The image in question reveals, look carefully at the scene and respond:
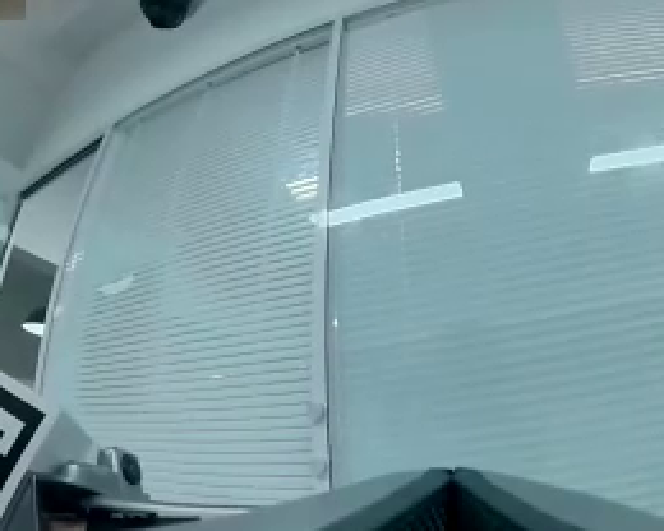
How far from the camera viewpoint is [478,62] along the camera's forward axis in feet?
2.73

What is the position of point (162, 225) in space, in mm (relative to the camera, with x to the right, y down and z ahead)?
(-482, -111, 1112)

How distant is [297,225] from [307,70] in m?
0.53

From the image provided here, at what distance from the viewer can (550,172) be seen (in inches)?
25.44

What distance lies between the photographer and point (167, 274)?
102.0 centimetres

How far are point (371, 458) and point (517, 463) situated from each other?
245 mm

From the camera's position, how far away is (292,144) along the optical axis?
0.98 m

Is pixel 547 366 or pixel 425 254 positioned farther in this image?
pixel 425 254

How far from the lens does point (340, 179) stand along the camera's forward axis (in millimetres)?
875

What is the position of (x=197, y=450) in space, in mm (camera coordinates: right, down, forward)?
(-292, 375, 774)

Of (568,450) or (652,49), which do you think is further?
(652,49)

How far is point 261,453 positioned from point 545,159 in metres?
0.79

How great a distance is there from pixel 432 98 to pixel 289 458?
825mm

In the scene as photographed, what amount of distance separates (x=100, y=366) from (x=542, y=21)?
1477 mm

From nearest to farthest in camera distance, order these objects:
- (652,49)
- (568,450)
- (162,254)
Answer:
(568,450) < (652,49) < (162,254)

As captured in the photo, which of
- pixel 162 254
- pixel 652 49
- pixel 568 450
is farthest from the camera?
pixel 162 254

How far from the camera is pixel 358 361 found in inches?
27.34

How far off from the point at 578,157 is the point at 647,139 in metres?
0.15

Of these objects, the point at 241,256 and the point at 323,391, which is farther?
the point at 241,256

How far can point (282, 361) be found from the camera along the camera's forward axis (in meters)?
0.75

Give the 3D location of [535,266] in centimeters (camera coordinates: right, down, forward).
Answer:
(34.6, 0.0, 60.0)

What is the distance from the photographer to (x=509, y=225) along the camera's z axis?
649 mm

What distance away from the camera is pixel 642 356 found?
46.2 cm
